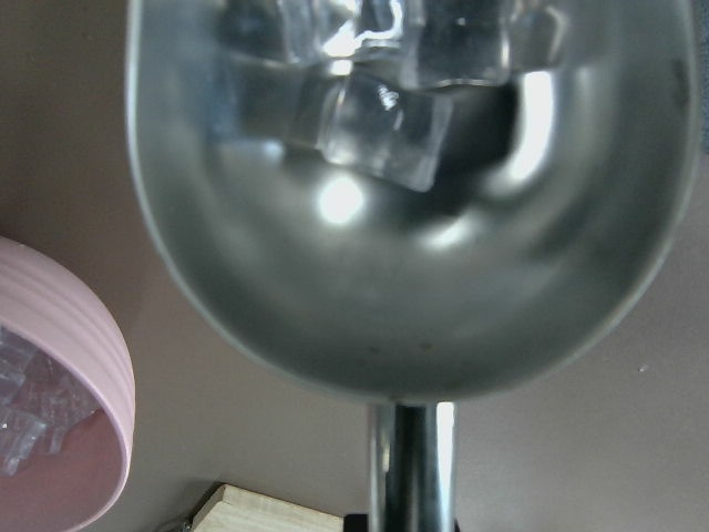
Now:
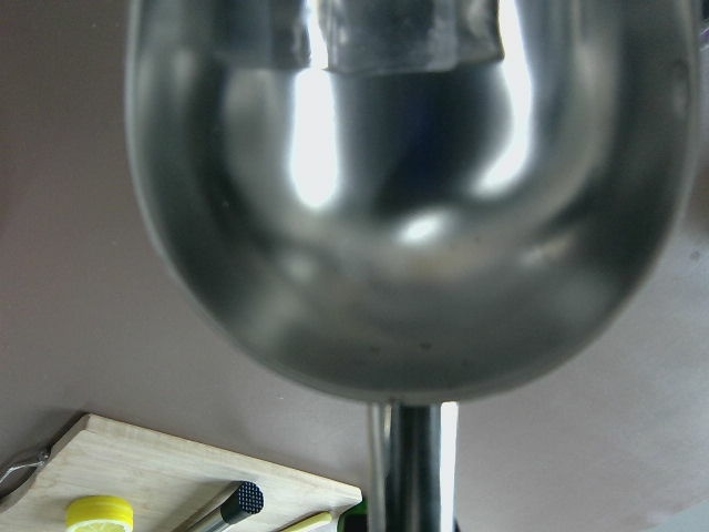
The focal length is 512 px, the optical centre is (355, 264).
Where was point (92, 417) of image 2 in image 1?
[227, 488]
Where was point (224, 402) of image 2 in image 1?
[354, 472]
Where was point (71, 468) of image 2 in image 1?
out of view
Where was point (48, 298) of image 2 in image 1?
[182, 372]
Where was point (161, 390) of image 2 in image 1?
[290, 460]
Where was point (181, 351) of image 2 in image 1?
[307, 419]
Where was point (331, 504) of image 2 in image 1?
out of view
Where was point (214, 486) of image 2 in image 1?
out of view
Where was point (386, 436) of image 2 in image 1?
moved
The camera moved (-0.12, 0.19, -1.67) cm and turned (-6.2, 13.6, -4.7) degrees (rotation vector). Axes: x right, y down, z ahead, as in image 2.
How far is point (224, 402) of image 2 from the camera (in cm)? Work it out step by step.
Match in image 1: (354, 472)
Lens distortion: small
Corrected for the turn = (354, 472) rotated by (6.2, -13.6, 4.7) degrees = (217, 410)
Parallax in y = 410 - 402 = 8 px, too small to triangulate
Depth ≈ 44.8 cm
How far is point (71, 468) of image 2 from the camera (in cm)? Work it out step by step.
Match in image 1: out of view, so can't triangulate
Depth ≈ 43.9 cm
